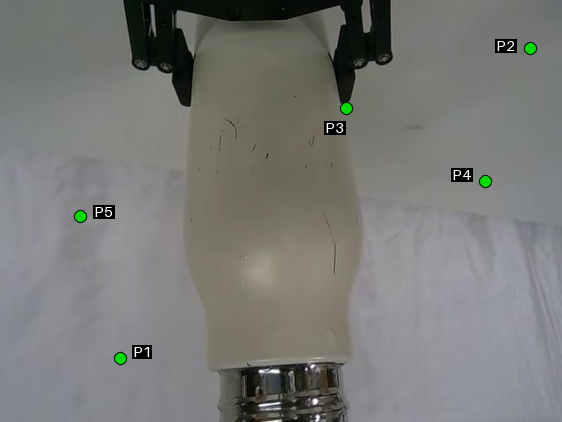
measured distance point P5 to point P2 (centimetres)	50.8
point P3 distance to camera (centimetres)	34.6
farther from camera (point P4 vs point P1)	point P4
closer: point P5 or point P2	point P2
